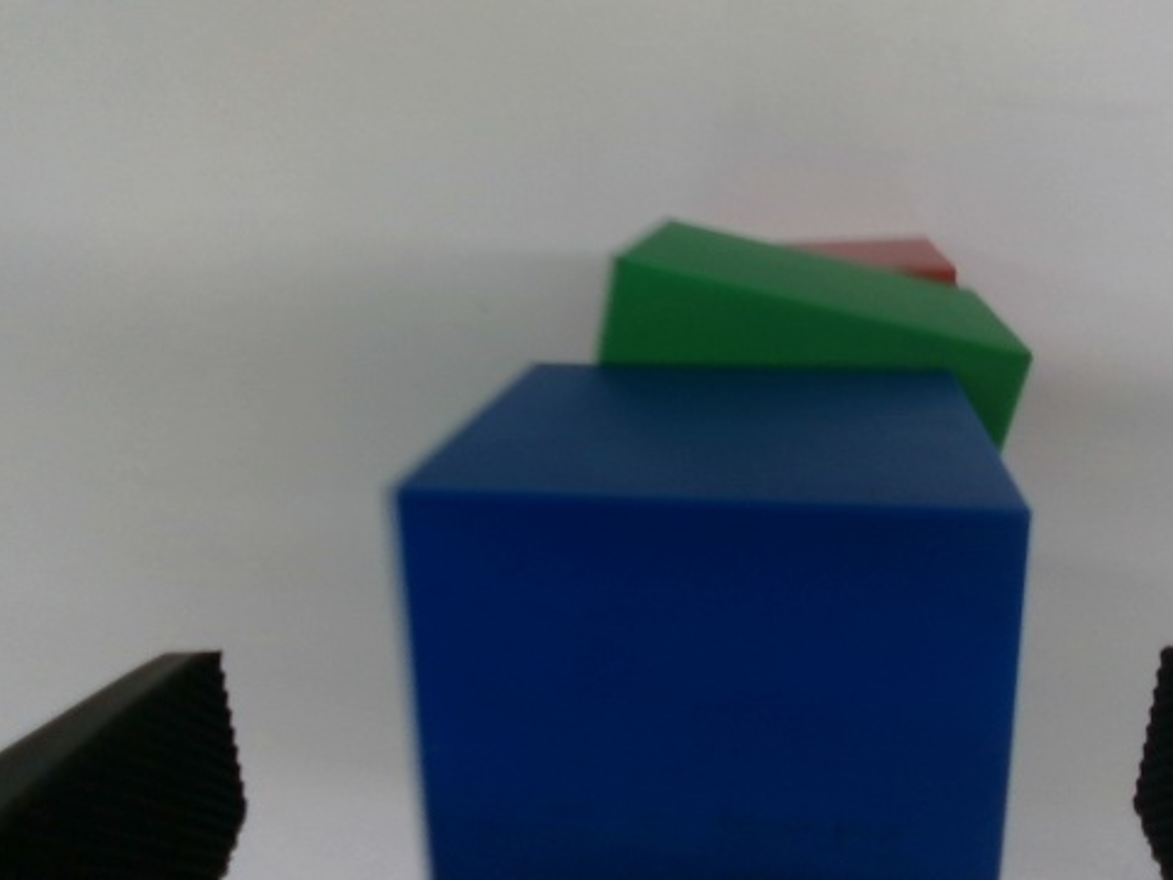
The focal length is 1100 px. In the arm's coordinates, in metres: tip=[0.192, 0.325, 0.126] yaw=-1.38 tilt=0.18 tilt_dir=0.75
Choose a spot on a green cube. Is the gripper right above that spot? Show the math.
Green cube: at (727, 301)
Going straight down, the gripper lands at: (707, 720)
Gap right in the image ≈ -0.001 m
Gap up in the image ≈ 0.043 m
Image right, in the arm's axes = (cos(yaw), sin(yaw)) = (cos(-1.38), sin(-1.38)) = (0.190, -0.982)
Image up, in the arm's axes = (-sin(yaw), cos(yaw)) = (0.982, 0.190)
Move = gap right * image right + gap up * image up = -0.001 * (0.190, -0.982) + 0.043 * (0.982, 0.190) = (0.042, 0.009) m
Goal = tip + move = (0.192, 0.325) + (0.042, 0.009) = (0.234, 0.334) m
Distance to move = sqrt(0.042^2 + 0.009^2) = 0.043 m
Lined up (within 0.02 m)? 0.043 >= 0.02, so no
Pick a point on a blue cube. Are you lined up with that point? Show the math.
Blue cube: at (714, 546)
Going straight down, the gripper lands at: (707, 720)
Gap right in the image ≈ 0.000 m
Gap up in the image ≈ 0.021 m
Image right, in the arm's axes = (cos(yaw), sin(yaw)) = (cos(-1.38), sin(-1.38)) = (0.190, -0.982)
Image up, in the arm's axes = (-sin(yaw), cos(yaw)) = (0.982, 0.190)
Move = gap right * image right + gap up * image up = 0.000 * (0.190, -0.982) + 0.021 * (0.982, 0.190) = (0.021, 0.004) m
Goal = tip + move = (0.192, 0.325) + (0.021, 0.004) = (0.213, 0.329) m
Distance to move = sqrt(0.021^2 + 0.004^2) = 0.021 m
Lined up (within 0.02 m)? 0.021 >= 0.02, so no
